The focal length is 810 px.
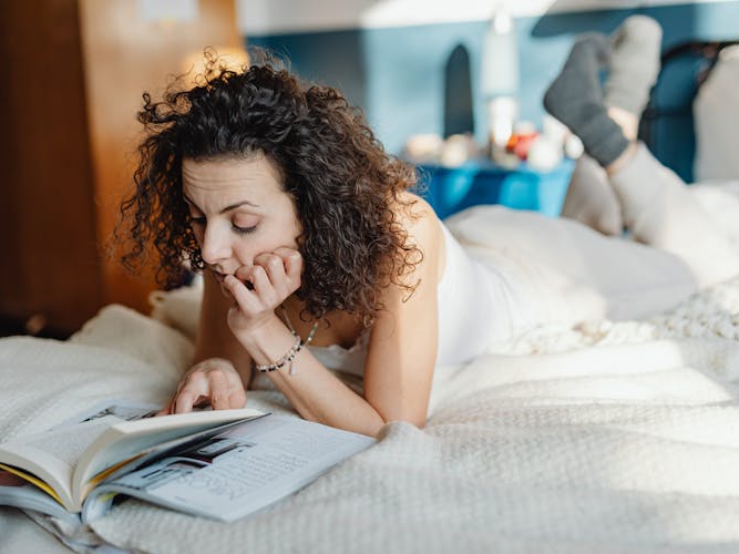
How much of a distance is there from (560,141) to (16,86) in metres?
2.16

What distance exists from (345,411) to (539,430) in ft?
1.00

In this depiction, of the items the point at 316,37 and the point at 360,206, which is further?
the point at 316,37

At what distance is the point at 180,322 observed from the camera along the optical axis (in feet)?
5.54

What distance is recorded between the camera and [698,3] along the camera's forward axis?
115 inches

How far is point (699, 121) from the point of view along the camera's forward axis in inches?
103

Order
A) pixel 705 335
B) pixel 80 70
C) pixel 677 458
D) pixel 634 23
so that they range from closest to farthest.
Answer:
pixel 677 458 < pixel 705 335 < pixel 634 23 < pixel 80 70

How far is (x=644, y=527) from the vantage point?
2.45ft

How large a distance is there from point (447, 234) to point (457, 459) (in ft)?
2.08

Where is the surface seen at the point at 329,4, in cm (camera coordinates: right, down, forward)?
(-18, -122, 364)

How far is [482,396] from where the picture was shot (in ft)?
4.19

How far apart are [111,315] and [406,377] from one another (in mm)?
738

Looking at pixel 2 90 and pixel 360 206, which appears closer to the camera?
pixel 360 206

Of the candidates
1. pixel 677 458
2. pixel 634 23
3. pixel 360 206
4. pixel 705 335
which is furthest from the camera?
pixel 634 23

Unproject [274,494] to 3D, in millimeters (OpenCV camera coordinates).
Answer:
(-99, 226, 845)

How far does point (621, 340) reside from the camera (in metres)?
1.44

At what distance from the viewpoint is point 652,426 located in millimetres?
977

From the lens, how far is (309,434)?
1019 millimetres

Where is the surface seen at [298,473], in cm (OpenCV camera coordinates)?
(-8, 22, 89)

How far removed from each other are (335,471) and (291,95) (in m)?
0.52

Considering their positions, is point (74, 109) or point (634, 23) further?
point (74, 109)

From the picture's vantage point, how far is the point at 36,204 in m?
3.32

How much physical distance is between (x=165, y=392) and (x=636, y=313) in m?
0.99
